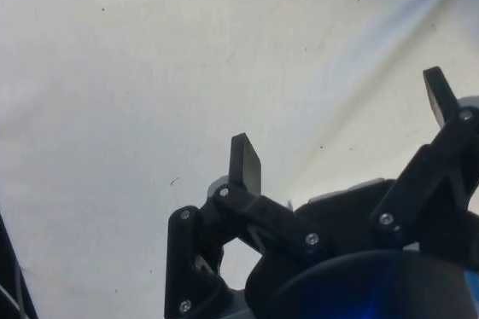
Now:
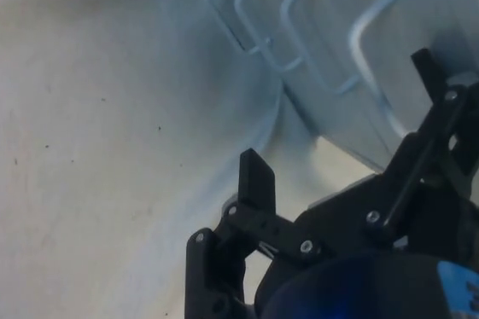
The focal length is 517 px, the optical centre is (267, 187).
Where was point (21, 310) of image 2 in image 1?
[204, 118]
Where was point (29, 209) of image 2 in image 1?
[220, 27]
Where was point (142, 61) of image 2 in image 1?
out of view
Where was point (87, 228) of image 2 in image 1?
[265, 53]
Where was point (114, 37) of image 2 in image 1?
out of view
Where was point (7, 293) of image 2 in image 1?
[195, 102]
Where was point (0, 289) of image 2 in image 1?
[190, 97]
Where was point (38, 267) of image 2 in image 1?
[222, 82]
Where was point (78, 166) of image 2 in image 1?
out of view
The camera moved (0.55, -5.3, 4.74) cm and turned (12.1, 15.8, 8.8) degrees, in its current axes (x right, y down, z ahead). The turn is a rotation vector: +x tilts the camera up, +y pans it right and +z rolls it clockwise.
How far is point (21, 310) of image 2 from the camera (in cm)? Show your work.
Same point in image 1: (204, 118)
Lens distortion: small
With the camera's turn undone = (204, 118) rotated by (-12.1, -15.8, -8.8) degrees = (49, 250)
Shift in y = 250 - 310 = -60 px
Pixels from centre = 250 - 187 = 63 px
Depth = (focal length * move down - pixels from centre * move ahead) / shift = (517 * (-5.3) - 63 * 4.74) / (-60) = (-2740.1 - 298.62) / (-60) = -3038.72 / (-60) = 50.6 cm
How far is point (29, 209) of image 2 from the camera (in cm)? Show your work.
Same point in image 1: (220, 27)
Lens distortion: small
With the camera's turn undone = (220, 27) rotated by (-12.1, -15.8, -8.8) degrees = (57, 155)
Shift in y = 155 - 209 = -54 px
Pixels from centre = 155 - 187 = -32 px
Depth = (focal length * move down - pixels from centre * move ahead) / shift = (517 * (-5.3) - (-32) * 4.74) / (-54) = (-2740.1 - (-151.68)) / (-54) = -2588.42 / (-54) = 47.9 cm
